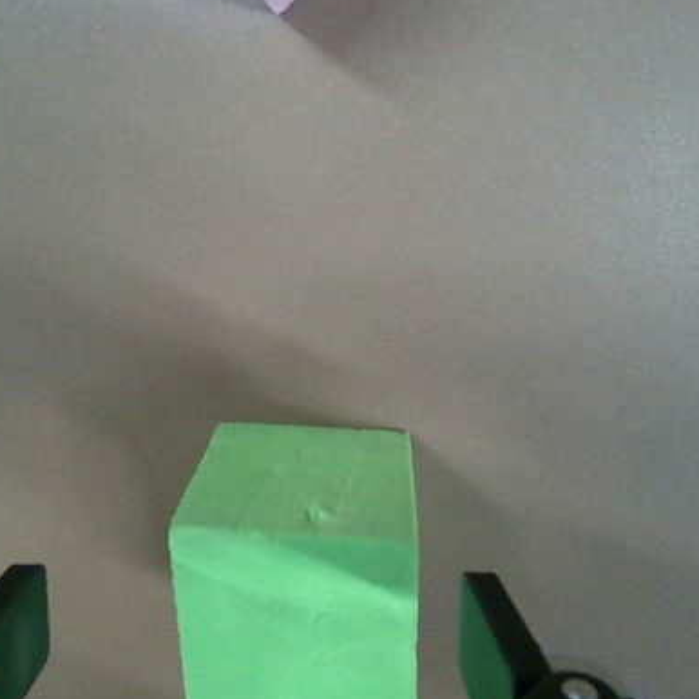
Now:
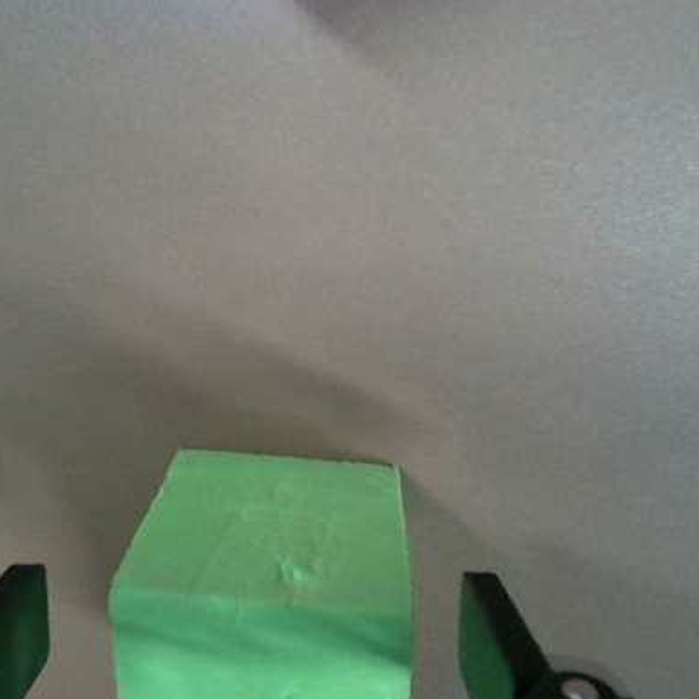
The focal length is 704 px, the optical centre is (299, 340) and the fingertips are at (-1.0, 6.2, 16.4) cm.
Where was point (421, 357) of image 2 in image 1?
[425, 337]
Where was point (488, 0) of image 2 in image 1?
[469, 31]
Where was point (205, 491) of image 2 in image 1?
[243, 454]
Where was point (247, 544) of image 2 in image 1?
[279, 493]
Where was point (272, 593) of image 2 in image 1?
[301, 529]
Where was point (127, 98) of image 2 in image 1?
[168, 125]
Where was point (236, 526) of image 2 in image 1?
[270, 479]
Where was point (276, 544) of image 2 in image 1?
[303, 492]
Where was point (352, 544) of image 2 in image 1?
[368, 491]
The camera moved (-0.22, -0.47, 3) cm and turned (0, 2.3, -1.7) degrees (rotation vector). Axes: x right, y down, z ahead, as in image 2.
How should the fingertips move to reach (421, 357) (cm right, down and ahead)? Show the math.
Match in image 1: (425, 337)
Lens distortion: small
With the camera's turn undone = (425, 337) rotated by (0, -2.3, 1.7) degrees = (396, 340)
Parallax in x = 396 - 421 = -25 px
Pixels from centre = 396 - 299 = 97 px
Depth = (focal length * move right - pixels from centre * move ahead) / parallax = (704 * (-0.22) - 97 * 3) / (-25) = (-154.88 - 291) / (-25) = -445.88 / (-25) = 17.8 cm
Right of the camera = (x - centre x) * depth / focal length = (421 - 299) * 17.8 / 704 = 3.1 cm
Down from the camera = (y - centre y) * depth / focal length = (357 - 340) * 17.8 / 704 = 0.4 cm
From the fingertips = (right, down, depth) - fingertips = (3.1, 0.4, 17.8) - (-1.0, 6.2, 16.4) = (4.1, -5.8, 1.4) cm
Between the fingers? no
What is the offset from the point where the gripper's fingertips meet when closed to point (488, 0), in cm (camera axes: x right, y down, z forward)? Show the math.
Match in image 1: (469, 31)
Lens distortion: small
With the camera's turn undone = (469, 31) rotated by (0, -2.3, 1.7) degrees = (448, 39)
Parallax in x = 448 - 488 = -40 px
Pixels from centre = 448 - 299 = 149 px
Depth = (focal length * move right - pixels from centre * move ahead) / parallax = (704 * (-0.22) - 149 * 3) / (-40) = (-154.88 - 447) / (-40) = -601.88 / (-40) = 15.0 cm
Right of the camera = (x - centre x) * depth / focal length = (488 - 299) * 15.0 / 704 = 4.0 cm
Down from the camera = (y - centre y) * depth / focal length = (0 - 340) * 15.0 / 704 = -7.2 cm
From the fingertips = (right, down, depth) - fingertips = (4.0, -7.2, 15.0) - (-1.0, 6.2, 16.4) = (5.0, -13.4, -1.4) cm
Between the fingers? no
